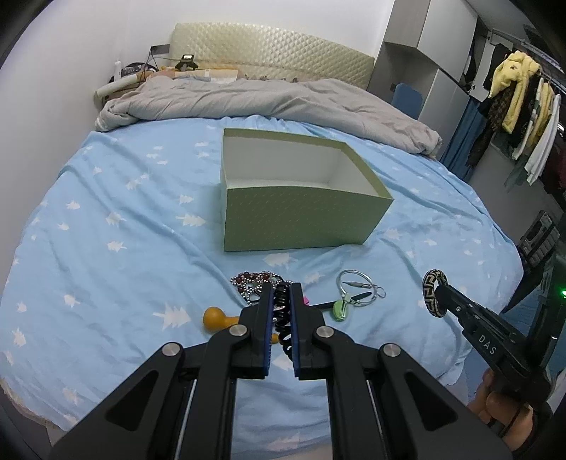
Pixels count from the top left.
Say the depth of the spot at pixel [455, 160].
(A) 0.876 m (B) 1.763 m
(B)
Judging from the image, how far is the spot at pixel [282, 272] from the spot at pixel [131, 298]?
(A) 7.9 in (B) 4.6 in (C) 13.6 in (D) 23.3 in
(A)
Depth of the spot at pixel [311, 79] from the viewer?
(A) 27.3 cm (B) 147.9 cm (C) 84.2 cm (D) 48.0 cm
(B)
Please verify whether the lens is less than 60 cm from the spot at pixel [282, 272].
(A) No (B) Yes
(B)
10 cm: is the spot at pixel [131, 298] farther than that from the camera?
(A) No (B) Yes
(B)
